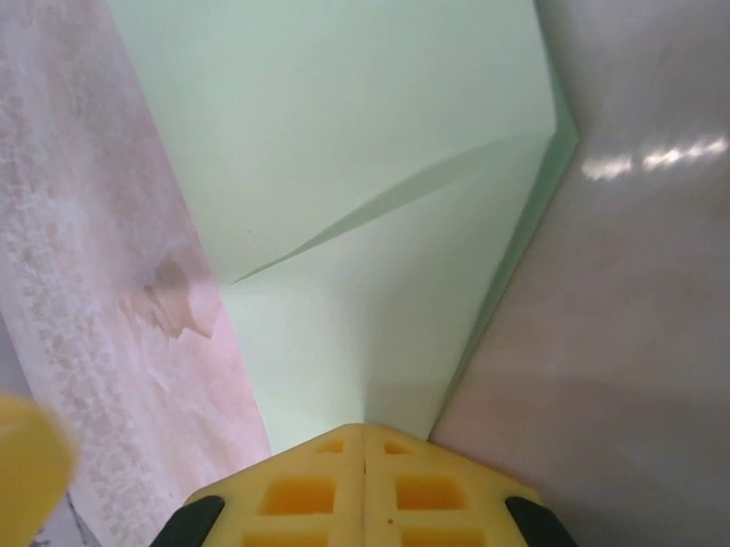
Find the depth of the spot at (289, 238). Give it in centimetres. A rough figure will do. Just the number.
=> 9
Which is the more distant of the spot at (671, 215) and the spot at (249, 128)?
=> spot at (249, 128)
The spot at (34, 316) vs the spot at (269, 308), which is nearer the lens?
=> spot at (269, 308)
From the camera, how far is the spot at (123, 348)? Give it in centimetres. A rough figure will do. Just the number.
=> 20
